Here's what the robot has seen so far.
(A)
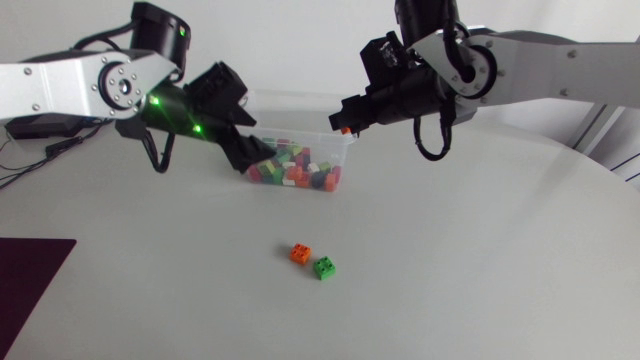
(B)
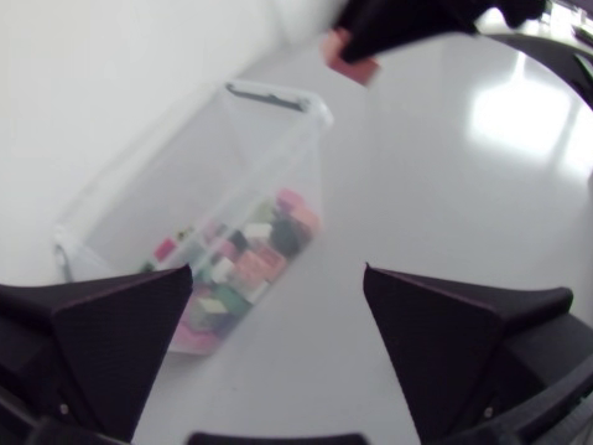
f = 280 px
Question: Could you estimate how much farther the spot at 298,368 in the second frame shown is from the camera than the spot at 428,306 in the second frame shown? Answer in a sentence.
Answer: Along the optical axis, the spot at 298,368 in the second frame shown is offset behind the spot at 428,306 in the second frame shown by 21 cm.

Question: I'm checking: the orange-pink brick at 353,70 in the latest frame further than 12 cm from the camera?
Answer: yep

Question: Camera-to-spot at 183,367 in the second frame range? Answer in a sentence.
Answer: From the lens, the spot at 183,367 in the second frame is about 29 cm away.

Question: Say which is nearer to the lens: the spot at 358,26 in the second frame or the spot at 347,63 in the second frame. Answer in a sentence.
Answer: Between the spot at 347,63 in the second frame and the spot at 358,26 in the second frame, the nearer to the camera turns out to be the spot at 358,26 in the second frame.

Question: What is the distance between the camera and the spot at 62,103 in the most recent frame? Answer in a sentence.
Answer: As far as I can tell, the spot at 62,103 in the most recent frame is 34 cm from the camera.

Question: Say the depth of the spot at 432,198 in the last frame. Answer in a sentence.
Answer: The distance between the camera and the spot at 432,198 in the last frame comes out to 35 cm.

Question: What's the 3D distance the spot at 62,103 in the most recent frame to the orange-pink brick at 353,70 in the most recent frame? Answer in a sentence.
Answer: distance from the spot at 62,103 in the most recent frame to the orange-pink brick at 353,70 in the most recent frame is roughly 50 cm

